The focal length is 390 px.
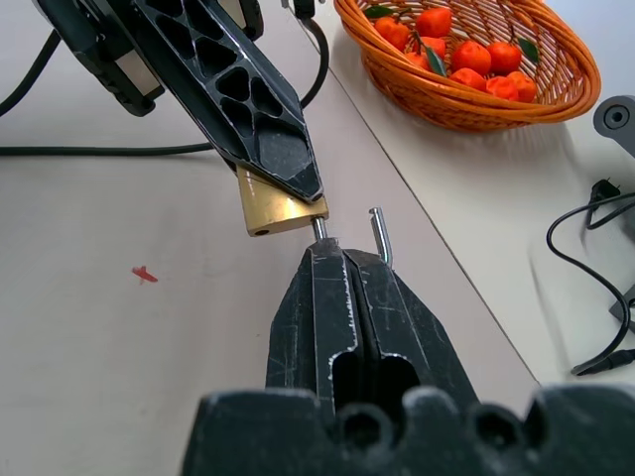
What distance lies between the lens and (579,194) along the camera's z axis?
15.56 inches

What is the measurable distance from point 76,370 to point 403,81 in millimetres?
312

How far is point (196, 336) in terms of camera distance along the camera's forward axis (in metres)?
0.212

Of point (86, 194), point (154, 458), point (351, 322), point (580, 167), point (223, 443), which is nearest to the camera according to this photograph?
point (223, 443)

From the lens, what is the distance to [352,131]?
0.349 m

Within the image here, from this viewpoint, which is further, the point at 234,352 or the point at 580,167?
the point at 580,167

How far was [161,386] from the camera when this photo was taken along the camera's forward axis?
0.194 metres

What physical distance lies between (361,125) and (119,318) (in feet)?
0.837

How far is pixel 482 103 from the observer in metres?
0.308

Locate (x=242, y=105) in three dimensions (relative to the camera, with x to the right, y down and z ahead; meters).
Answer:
(-0.019, -0.035, 0.104)

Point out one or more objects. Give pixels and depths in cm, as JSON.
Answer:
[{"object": "brass padlock", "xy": [281, 207], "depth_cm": 10.7}, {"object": "thin silvery shackle", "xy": [319, 229], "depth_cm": 11.1}]

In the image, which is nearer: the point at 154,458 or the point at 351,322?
the point at 351,322

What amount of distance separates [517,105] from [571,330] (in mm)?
178

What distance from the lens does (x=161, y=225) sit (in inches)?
9.65

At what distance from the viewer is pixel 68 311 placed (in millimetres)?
201

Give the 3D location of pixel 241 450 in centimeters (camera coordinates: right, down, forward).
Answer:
(-0.8, 2.4, 4.4)

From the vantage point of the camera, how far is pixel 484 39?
0.462 metres

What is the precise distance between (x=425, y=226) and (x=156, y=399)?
0.730 ft
